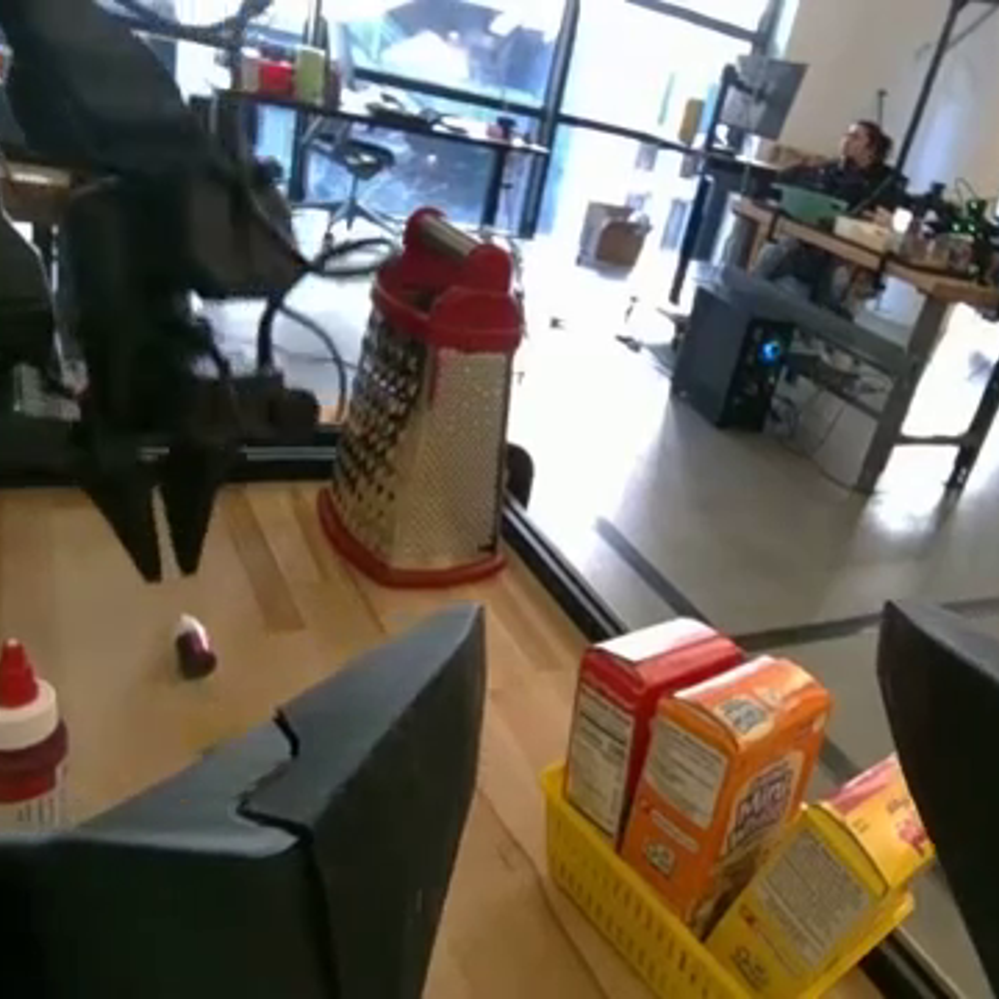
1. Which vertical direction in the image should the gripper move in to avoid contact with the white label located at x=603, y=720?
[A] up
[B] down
[A] up
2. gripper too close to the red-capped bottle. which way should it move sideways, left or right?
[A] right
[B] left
[A] right
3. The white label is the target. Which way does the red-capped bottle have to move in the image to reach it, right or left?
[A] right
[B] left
[A] right
